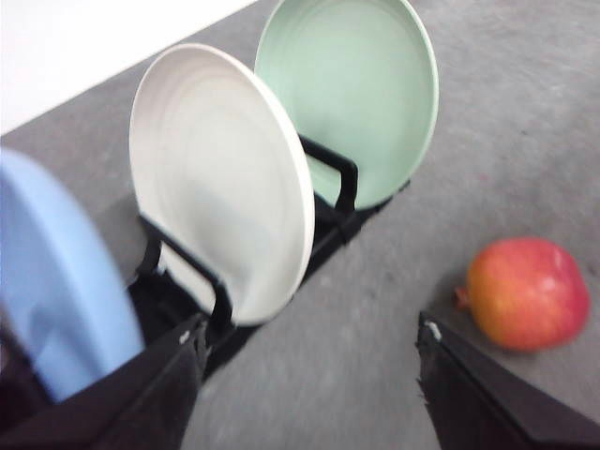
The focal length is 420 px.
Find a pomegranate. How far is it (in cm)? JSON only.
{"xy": [526, 295], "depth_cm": 28.5}
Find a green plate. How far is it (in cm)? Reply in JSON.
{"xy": [349, 65], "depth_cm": 39.5}
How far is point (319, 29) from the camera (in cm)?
40.6
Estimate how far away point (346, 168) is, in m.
0.373
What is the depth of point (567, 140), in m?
0.479
